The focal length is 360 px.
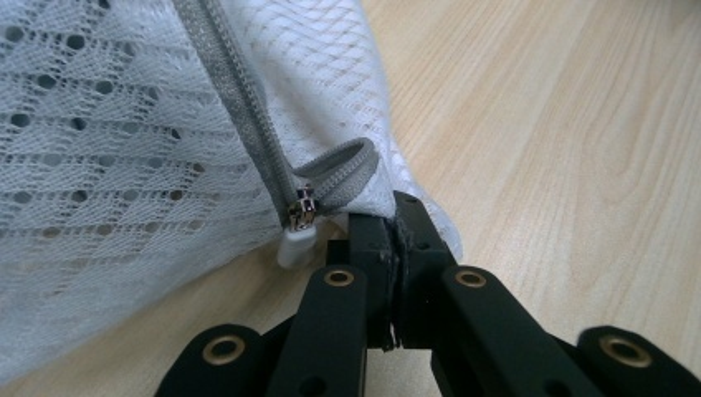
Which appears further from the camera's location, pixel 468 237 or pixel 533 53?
pixel 533 53

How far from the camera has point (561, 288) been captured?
119 millimetres

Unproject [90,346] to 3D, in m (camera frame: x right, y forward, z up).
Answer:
(-0.070, 0.095, -0.040)

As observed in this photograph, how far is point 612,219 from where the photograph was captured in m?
0.131

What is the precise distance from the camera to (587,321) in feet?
0.379

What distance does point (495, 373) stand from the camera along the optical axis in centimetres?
4.9

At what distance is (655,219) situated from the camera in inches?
5.26

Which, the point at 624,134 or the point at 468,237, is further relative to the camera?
the point at 624,134

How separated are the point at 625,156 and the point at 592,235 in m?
0.042

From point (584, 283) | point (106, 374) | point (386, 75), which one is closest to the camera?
point (106, 374)

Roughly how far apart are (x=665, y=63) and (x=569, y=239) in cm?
11.3

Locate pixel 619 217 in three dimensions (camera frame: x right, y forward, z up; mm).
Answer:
(99, 132, -7)

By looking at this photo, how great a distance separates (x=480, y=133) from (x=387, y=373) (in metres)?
0.092

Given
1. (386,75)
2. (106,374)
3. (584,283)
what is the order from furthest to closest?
(386,75)
(584,283)
(106,374)

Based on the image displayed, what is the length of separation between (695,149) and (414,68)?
12.3cm

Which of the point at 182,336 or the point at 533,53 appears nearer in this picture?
the point at 182,336

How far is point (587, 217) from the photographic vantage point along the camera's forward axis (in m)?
0.130

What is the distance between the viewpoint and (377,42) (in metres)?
0.149

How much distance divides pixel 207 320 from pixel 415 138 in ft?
0.303

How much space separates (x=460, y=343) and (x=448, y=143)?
0.292 ft

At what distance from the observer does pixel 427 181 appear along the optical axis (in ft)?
0.419

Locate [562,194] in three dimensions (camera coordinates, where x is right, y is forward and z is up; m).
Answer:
(0.079, 0.133, 0.002)

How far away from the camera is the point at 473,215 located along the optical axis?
0.125 m
